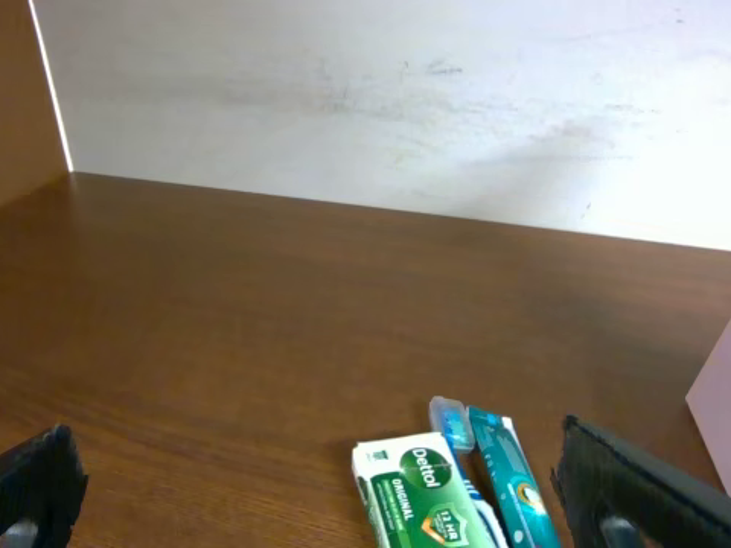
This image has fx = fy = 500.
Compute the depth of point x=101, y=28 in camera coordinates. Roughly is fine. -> 62 cm from the camera.
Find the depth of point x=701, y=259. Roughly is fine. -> That's 56 cm.
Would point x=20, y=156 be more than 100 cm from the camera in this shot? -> no
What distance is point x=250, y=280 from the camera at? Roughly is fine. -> 48 cm or so.
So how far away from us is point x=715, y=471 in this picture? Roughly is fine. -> 31 cm or so.
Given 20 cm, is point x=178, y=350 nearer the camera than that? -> no
